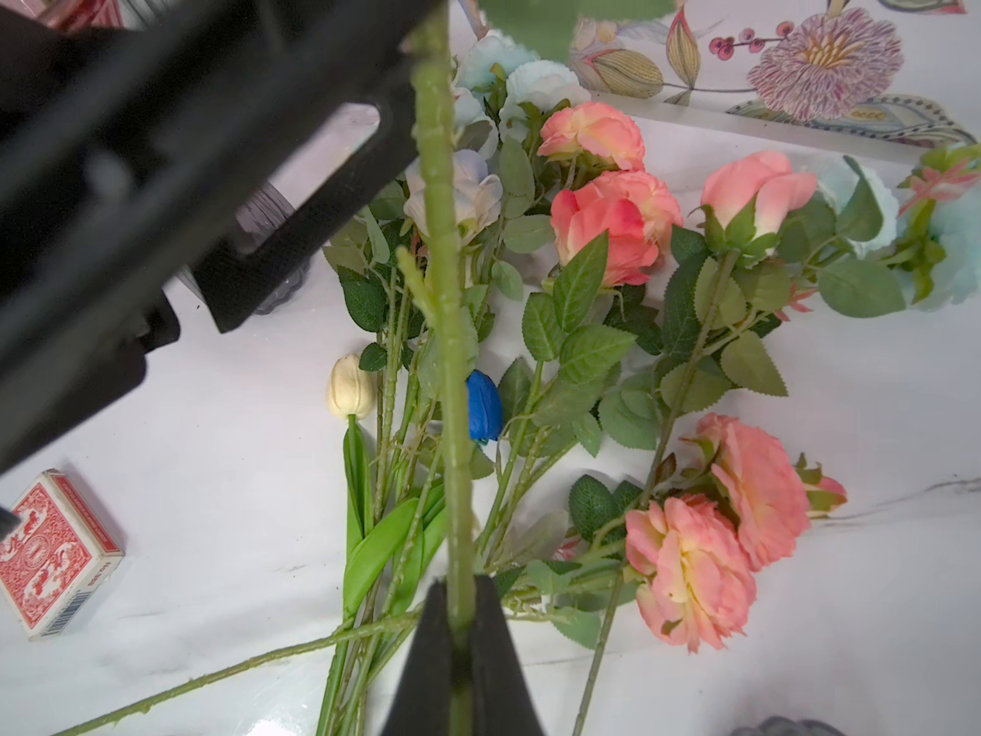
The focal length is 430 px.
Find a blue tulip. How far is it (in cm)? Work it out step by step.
Position in the image: (482, 391)
Edges: (483, 374), (487, 440)
Apparent size = √((487 - 483)² + (440 - 374)²) = 66 px
Physical size ≈ 4.1 cm
Distance from the camera = focal length · physical size / apparent size = 430 · 4.1 / 66 = 26.7 cm
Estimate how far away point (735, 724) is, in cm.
23.5
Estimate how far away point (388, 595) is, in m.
0.260
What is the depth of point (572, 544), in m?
0.254
